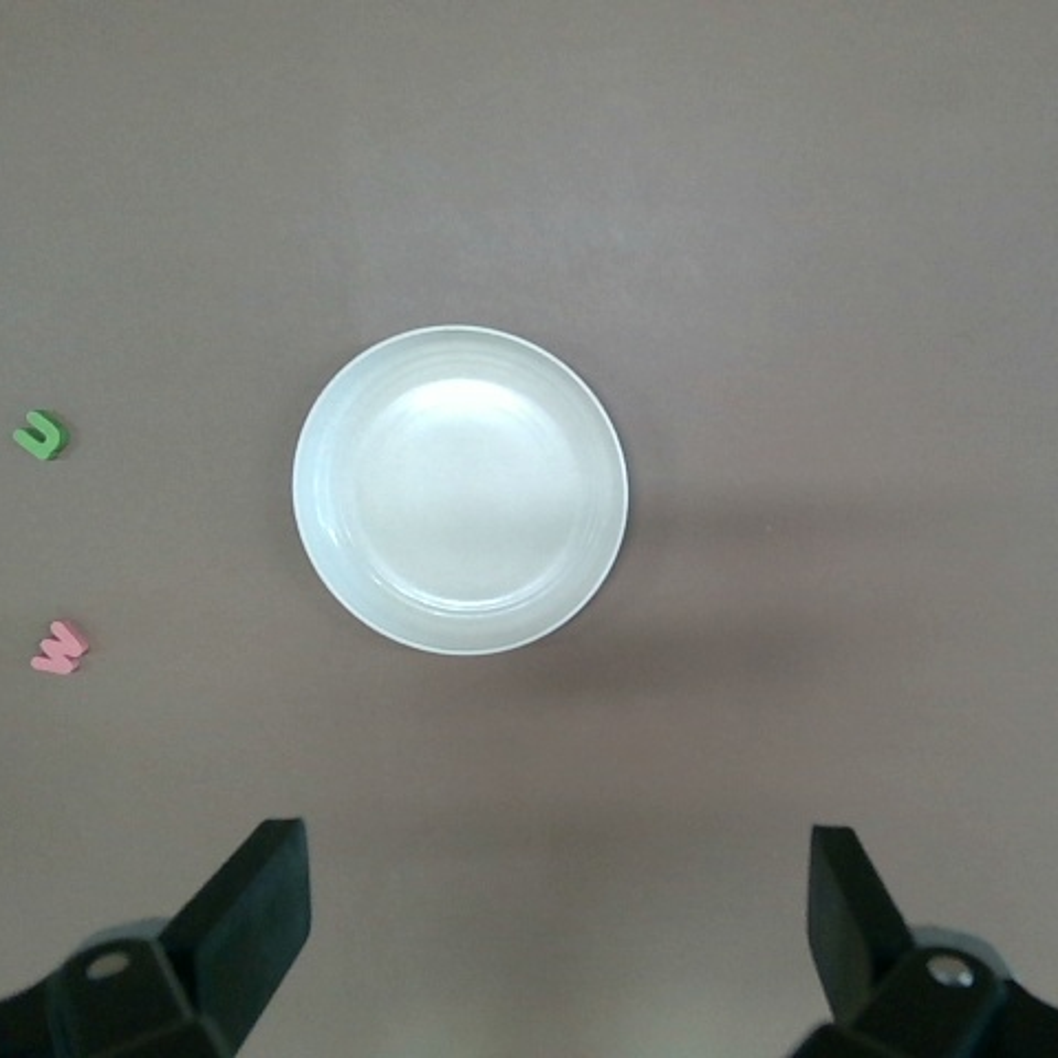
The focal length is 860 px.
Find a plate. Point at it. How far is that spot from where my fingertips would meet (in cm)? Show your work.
Where the fingertips would meet: at (566, 843), depth ≈ 16.4 cm
Plate: at (457, 461), depth ≈ 52.6 cm
Ahead = object depth − fingertip depth = 52.6 − 16.4 = 36.2 cm
Right of the fingertips ≈ -9.1 cm
Down from the fingertips ≈ -10.3 cm
Straight-line distance = √(ahead² + right² + down²) = √(36.2² + (-9.1)² + (-10.3)²) = 38.7 cm
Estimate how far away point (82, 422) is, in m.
0.518
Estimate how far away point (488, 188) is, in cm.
49.9
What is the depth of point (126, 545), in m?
0.533
